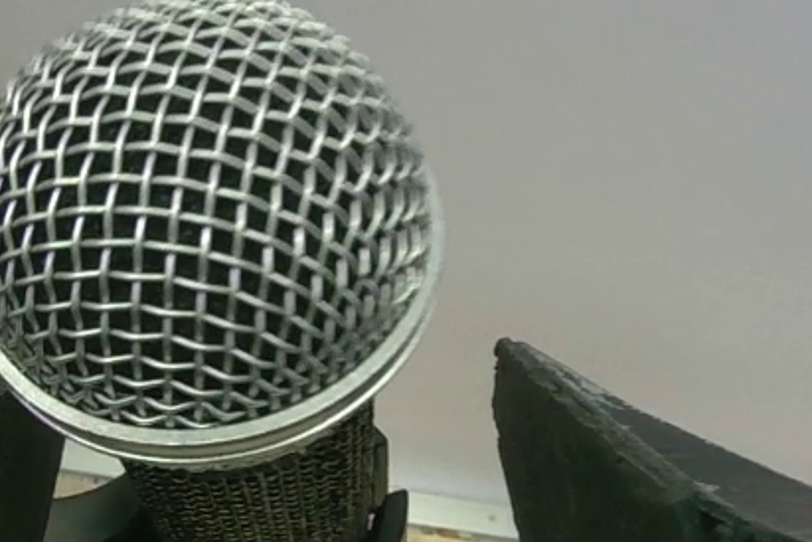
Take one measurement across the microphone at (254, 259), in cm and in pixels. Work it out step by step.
Actual span ≈ 4.8 cm
Endpoints: (59, 430), (410, 125)
Span in pixels = √((410 − 59)² + (430 − 125)²) = 465 px
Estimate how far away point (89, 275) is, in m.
0.080
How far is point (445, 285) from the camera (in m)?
0.387
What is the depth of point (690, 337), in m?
0.404
